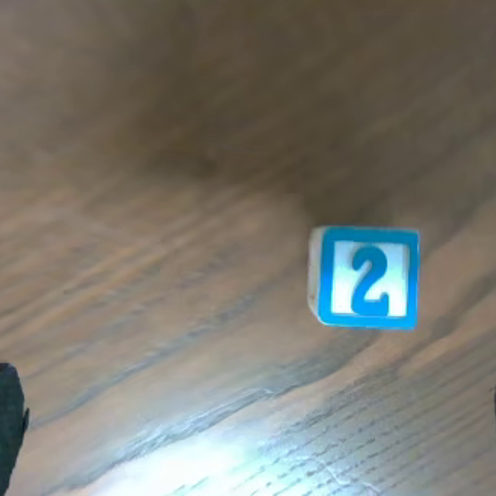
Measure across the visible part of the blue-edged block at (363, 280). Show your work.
Physical span ≈ 3.0 cm
Opposite edges: (362, 326), (365, 227)
Span in pixels = √((365 − 362)² + (326 − 227)²) = 99 px
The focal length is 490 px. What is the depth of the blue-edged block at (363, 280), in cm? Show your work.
Depth = focal length × physical span / span in pixels = 490 × 3.0 / 99 = 14.8 cm
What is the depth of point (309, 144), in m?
0.180
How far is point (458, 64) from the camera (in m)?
0.180
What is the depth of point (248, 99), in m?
0.181
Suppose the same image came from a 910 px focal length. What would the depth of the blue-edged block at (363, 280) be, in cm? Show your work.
Depth = focal length × physical span / span in pixels = 910 × 3.0 / 99 = 27.6 cm
